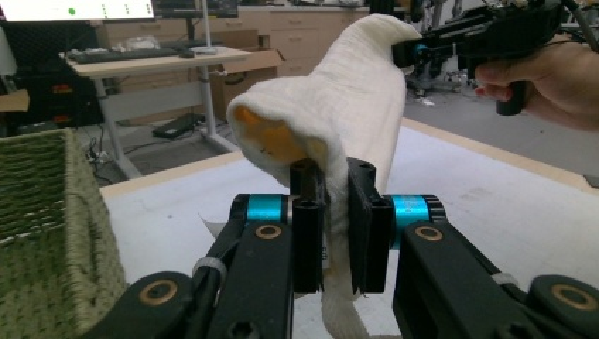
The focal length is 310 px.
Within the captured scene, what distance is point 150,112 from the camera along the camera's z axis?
1.855 meters

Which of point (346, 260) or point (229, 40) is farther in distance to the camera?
point (229, 40)

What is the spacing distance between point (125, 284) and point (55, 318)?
0.055 m

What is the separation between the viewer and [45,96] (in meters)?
2.243

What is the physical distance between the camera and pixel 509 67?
28.3cm

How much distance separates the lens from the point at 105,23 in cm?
146.3

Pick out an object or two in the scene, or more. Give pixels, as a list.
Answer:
- cloth (339, 133)

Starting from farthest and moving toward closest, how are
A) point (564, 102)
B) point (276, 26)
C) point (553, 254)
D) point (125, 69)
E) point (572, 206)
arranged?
point (276, 26) > point (125, 69) > point (572, 206) > point (553, 254) > point (564, 102)

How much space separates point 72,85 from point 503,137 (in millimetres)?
3386

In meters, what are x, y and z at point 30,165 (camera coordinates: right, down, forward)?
(-0.284, -0.004, 0.320)

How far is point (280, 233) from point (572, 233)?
454 mm

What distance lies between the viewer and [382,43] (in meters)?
0.299

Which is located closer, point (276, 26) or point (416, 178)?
point (416, 178)

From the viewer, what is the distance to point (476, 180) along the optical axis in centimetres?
48.1

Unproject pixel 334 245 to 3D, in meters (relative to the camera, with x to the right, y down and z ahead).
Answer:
(0.011, 0.024, 0.099)

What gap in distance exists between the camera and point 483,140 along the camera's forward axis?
7.926 feet

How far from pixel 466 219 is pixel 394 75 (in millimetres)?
227

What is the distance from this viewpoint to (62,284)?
0.292 metres
